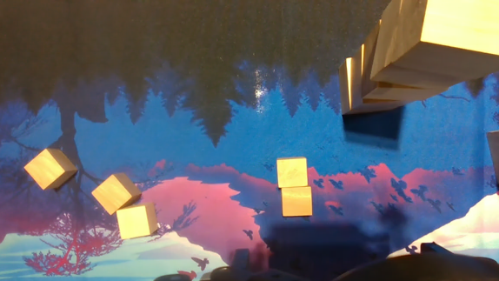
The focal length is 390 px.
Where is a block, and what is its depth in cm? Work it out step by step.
Location: (49, 168)
Edge pixels: (38, 154), (63, 183)
Span in pixels = √((63 − 38)² + (183 − 154)²) = 38 px
Real span ≈ 3.8 cm
Depth = focal length × real span ÷ span in pixels = 390 × 3.8 ÷ 38 = 39.0 cm
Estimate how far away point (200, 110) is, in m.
0.424
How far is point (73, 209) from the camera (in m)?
0.427
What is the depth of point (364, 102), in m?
0.329
